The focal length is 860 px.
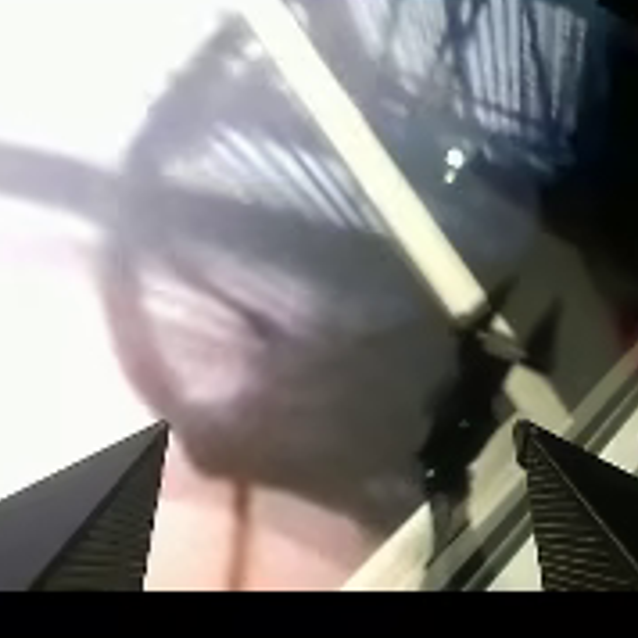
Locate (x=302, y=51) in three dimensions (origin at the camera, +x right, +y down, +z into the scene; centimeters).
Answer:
(-0.9, -14.5, 46.5)

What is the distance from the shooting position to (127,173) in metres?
0.395

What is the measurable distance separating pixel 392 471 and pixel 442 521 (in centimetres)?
3.5

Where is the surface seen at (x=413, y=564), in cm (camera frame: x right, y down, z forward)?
(4.4, 11.4, 40.0)

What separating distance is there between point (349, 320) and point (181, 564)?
0.467ft

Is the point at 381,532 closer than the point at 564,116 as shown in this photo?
Yes

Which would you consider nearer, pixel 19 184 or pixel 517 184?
pixel 19 184

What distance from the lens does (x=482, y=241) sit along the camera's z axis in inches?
18.96

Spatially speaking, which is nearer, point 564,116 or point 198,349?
point 198,349

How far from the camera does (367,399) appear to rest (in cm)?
41.5

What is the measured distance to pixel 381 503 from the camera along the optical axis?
40.2cm

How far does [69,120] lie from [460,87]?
0.236 m

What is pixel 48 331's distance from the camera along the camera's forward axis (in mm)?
356

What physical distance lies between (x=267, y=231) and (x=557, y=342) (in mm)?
181

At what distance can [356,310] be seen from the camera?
42.9 cm

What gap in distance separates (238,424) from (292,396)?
3.1 centimetres

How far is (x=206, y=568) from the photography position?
355 mm

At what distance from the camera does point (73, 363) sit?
35.6cm

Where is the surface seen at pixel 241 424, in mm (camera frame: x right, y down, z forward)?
(-34, 47, 382)

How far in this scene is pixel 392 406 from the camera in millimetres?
421
